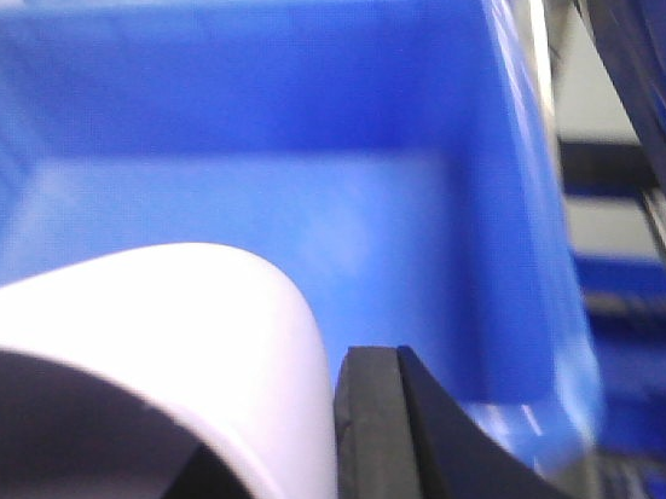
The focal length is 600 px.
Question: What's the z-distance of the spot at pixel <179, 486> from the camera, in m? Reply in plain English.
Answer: About 0.090m.

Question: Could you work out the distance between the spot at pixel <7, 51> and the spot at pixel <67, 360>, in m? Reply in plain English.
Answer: The distance is about 0.499m.

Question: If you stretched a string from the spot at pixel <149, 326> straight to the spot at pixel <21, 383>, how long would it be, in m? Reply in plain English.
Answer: Roughly 0.060m.

